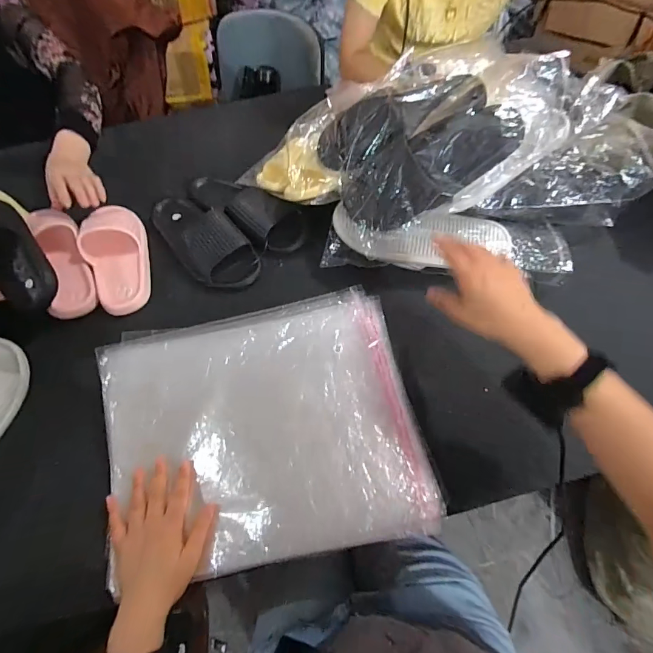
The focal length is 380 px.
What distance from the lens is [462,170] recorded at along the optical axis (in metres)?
0.539

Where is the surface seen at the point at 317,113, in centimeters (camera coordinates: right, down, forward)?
(-1.5, -36.4, 65.0)

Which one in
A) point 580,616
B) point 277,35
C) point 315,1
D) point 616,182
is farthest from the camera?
point 315,1

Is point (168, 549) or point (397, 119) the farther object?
point (397, 119)

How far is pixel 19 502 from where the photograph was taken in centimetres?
52.4

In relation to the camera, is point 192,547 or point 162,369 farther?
point 162,369

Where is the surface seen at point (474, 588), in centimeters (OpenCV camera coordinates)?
(22.3, 39.4, 57.1)

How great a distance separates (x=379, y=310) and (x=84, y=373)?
1.575 feet

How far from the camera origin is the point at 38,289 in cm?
59.9

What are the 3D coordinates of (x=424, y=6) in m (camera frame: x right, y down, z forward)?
(0.221, -0.721, 0.860)

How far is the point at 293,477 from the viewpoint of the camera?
0.472 m

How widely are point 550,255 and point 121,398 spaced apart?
2.150ft

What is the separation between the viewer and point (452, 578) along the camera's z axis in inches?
22.58

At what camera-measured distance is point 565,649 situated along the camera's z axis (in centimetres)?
100.5

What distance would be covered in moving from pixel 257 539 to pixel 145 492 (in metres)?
0.158

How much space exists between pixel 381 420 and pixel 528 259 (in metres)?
0.339

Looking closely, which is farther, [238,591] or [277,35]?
[277,35]

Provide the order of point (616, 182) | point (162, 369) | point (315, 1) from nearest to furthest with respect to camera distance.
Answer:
point (162, 369)
point (616, 182)
point (315, 1)

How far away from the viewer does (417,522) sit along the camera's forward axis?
1.399 feet

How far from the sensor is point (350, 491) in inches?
17.79

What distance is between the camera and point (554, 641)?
3.350 feet

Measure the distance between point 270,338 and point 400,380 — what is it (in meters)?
0.191

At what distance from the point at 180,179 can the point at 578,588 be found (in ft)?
4.853
